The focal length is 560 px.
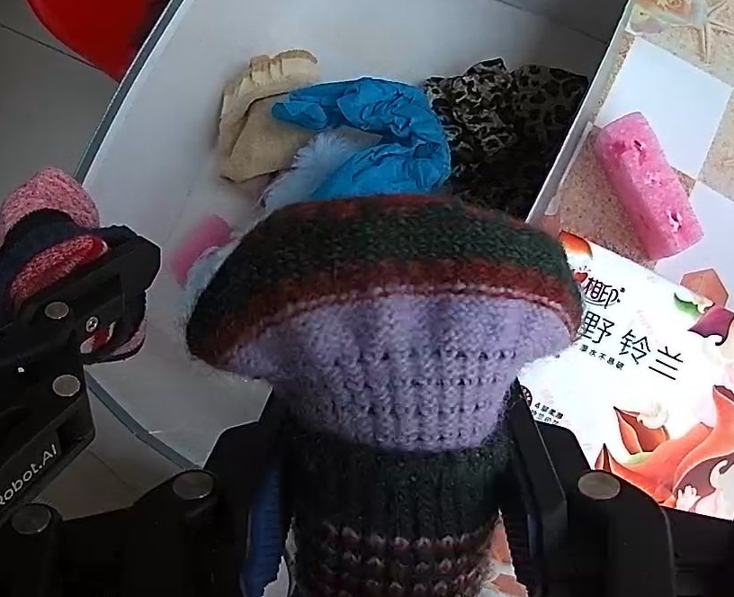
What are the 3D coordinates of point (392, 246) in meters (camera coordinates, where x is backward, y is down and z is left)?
(-0.083, -0.008, -0.004)

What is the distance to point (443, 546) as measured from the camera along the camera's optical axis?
0.088m

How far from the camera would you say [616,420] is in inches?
8.17

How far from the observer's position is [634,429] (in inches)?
8.07

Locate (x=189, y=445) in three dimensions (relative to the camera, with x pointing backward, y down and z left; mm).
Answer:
(-239, 68, 81)

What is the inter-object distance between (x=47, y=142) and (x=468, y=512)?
53.42 inches

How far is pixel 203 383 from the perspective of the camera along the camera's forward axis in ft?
1.004

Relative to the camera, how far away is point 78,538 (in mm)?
74

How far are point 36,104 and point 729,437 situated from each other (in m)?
1.462

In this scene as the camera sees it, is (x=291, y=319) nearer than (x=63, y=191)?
Yes

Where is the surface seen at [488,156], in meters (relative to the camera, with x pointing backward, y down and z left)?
(-0.249, -0.066, -0.057)

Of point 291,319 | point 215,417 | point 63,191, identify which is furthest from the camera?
point 215,417

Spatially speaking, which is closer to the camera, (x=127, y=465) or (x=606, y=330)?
(x=606, y=330)

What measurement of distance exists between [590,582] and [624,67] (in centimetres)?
28.3

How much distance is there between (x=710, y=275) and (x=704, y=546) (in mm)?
231

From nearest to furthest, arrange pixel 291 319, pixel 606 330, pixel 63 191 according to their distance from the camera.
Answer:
pixel 291 319
pixel 63 191
pixel 606 330

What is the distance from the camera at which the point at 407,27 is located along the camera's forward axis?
30.0cm

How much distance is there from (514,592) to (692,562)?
9.55 inches

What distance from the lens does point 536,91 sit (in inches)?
9.77

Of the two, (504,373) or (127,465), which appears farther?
(127,465)

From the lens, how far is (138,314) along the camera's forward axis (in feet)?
0.580

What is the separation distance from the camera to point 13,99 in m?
1.172
